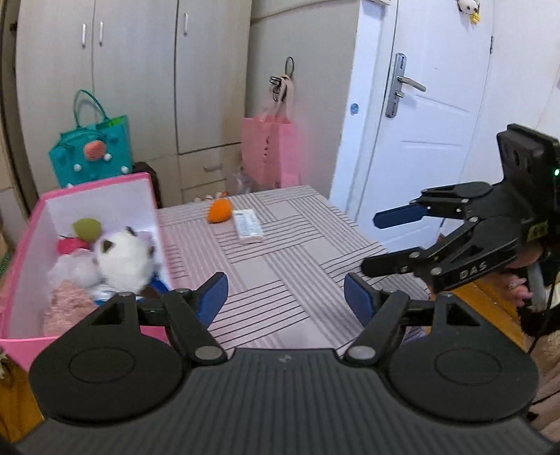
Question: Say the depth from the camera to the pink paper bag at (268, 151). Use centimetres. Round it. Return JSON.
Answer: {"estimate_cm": 96}

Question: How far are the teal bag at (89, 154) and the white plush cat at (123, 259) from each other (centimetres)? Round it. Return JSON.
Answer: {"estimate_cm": 66}

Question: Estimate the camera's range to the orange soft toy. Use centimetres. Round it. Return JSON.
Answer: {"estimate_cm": 47}

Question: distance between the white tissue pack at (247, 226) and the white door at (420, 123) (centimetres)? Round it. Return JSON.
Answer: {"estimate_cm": 80}

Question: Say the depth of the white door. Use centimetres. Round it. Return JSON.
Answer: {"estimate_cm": 85}

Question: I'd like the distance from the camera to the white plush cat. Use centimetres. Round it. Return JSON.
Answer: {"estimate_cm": 27}

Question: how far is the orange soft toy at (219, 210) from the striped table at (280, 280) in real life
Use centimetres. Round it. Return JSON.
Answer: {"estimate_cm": 18}

